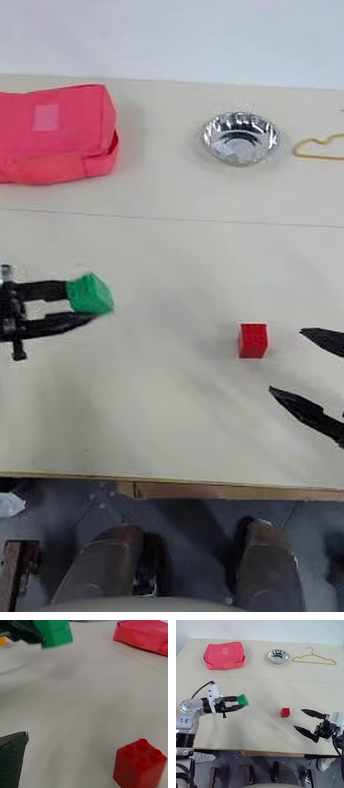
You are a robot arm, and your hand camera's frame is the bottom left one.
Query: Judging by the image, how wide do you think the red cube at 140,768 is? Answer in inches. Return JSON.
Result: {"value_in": 1.8}
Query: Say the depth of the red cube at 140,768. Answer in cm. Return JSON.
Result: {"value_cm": 16.1}
